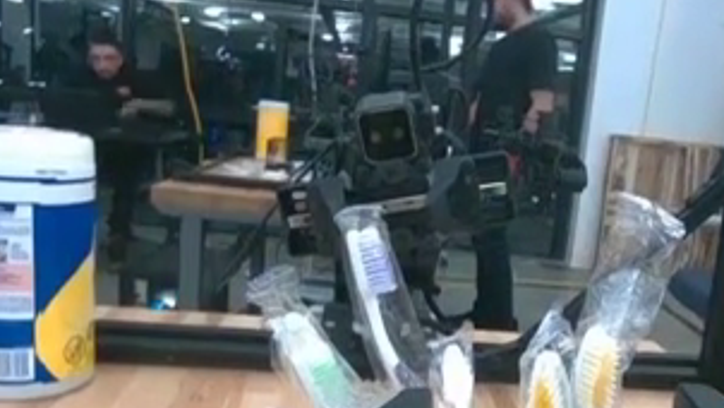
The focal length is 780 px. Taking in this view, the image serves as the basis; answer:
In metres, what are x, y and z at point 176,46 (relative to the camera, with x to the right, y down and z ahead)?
(-1.025, -0.880, 4.768)

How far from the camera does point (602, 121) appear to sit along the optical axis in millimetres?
5015

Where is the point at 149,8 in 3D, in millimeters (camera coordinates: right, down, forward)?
(-1164, -1089, 4771)

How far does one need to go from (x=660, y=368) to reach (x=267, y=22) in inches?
170.33

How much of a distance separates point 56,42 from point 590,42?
3.175 meters

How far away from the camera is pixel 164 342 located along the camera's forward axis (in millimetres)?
792

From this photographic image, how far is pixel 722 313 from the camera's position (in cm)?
75.9

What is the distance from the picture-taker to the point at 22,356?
66.0 centimetres

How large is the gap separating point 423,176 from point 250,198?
1435 mm

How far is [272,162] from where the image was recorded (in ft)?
8.571

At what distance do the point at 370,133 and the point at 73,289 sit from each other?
0.912ft

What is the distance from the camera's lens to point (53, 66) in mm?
4714

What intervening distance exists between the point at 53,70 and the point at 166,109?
0.669 meters

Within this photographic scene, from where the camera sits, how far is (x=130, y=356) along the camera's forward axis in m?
0.775

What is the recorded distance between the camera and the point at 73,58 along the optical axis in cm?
472.4

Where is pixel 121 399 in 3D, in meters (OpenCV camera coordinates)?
(-0.199, 0.166, 0.680)

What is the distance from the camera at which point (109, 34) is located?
4.752 m

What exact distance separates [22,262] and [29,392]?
107 mm
